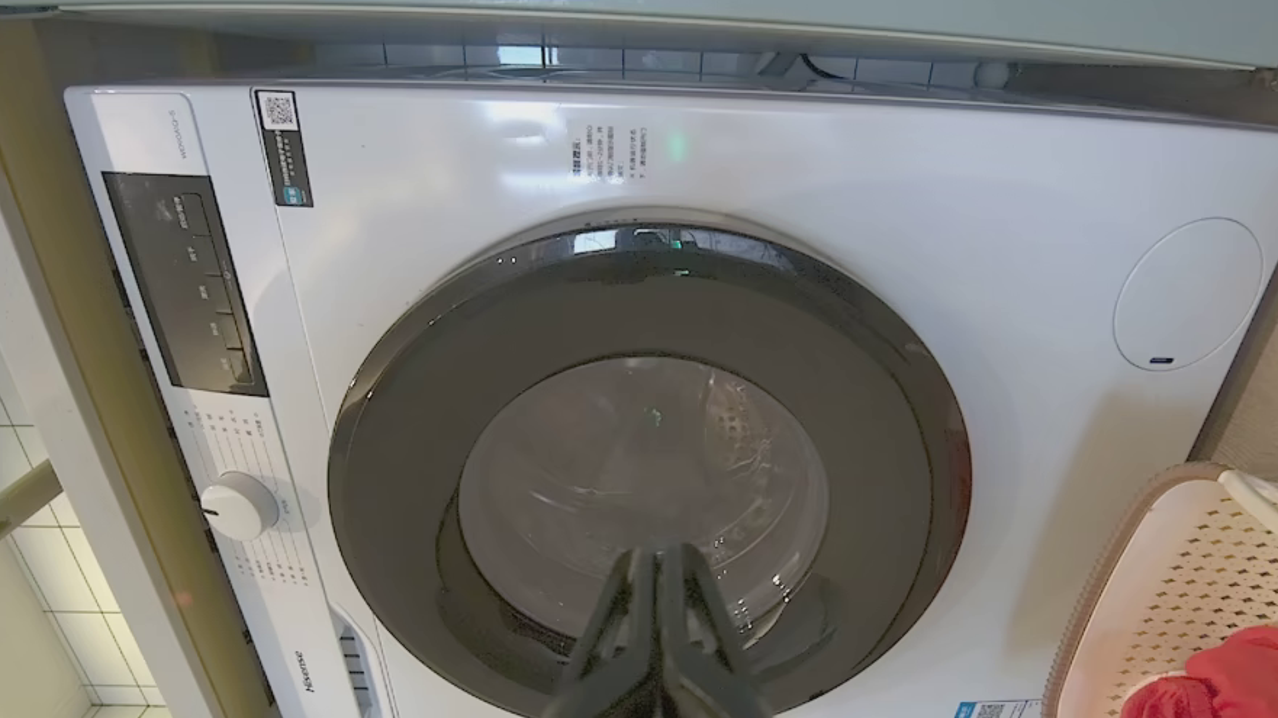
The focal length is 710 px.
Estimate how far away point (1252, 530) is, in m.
0.47
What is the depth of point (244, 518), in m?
0.57
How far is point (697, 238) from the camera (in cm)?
41.7
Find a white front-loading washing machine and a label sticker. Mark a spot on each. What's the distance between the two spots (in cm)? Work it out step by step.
White front-loading washing machine: at (813, 332), depth ≈ 45.5 cm
Label sticker: at (279, 112), depth ≈ 42.7 cm
Offset across the image ≈ 35.7 cm
Depth offset = 45.5 - 42.7 = 2.8 cm
Straight-line distance = √(offset across the image² + depth offset²) = √(35.7² + 2.8²) = 35.8 cm
